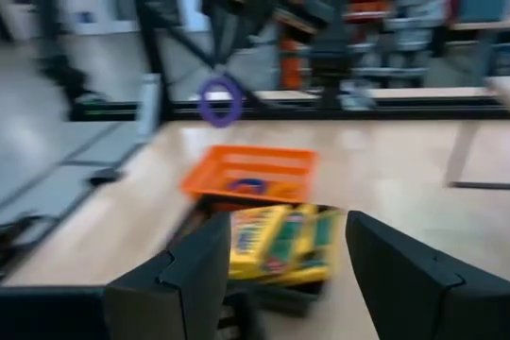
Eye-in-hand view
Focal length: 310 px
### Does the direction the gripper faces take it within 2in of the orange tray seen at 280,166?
No

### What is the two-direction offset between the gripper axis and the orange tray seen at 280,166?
Move 0.020m to the right and 0.088m down.

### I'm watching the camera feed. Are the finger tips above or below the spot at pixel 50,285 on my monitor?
The finger tips appear above the spot at pixel 50,285 in the photo.

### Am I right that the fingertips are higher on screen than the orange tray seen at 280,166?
No.

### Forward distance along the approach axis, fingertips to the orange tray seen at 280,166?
That'd be 0.309m.

